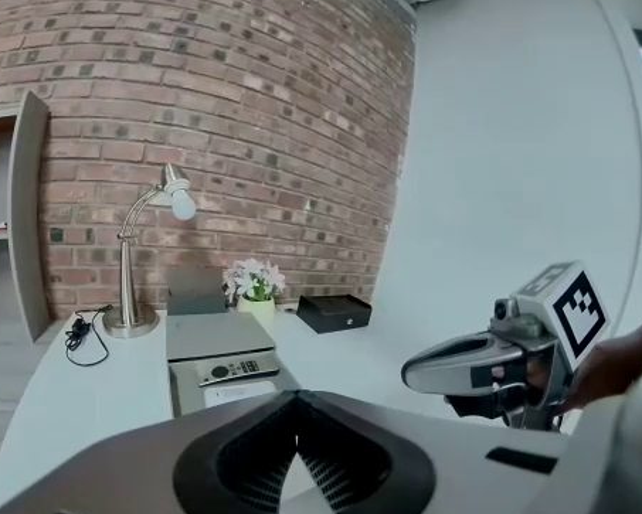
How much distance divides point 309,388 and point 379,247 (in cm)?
86.6

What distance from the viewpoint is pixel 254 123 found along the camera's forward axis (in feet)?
2.049

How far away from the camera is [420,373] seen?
0.166 m

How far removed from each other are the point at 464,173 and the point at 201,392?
1.201 metres

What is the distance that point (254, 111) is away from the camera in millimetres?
614

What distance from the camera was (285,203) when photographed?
2.475 feet

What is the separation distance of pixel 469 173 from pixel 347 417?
1.105 m

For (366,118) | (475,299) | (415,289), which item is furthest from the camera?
(415,289)

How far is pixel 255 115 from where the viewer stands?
2.036 feet

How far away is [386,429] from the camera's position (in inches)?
2.21

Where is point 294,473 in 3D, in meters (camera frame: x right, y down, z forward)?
(-0.029, 0.308, 0.212)

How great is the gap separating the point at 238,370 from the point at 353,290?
795mm

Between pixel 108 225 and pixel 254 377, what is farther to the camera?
pixel 108 225

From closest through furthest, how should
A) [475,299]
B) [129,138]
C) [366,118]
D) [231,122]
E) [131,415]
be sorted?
[131,415] → [129,138] → [231,122] → [475,299] → [366,118]

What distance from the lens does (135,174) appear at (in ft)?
1.474

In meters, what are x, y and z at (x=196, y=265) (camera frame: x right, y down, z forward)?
(-0.390, 0.019, 0.606)

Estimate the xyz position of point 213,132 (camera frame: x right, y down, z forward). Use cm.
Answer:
(-30.6, -38.2, 55.6)

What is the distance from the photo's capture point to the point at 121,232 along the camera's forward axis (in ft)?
1.257

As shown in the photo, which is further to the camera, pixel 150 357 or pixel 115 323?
pixel 115 323

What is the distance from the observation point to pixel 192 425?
5.2 cm

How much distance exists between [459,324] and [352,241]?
60.4 cm

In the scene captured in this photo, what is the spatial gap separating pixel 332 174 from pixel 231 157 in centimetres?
39.6
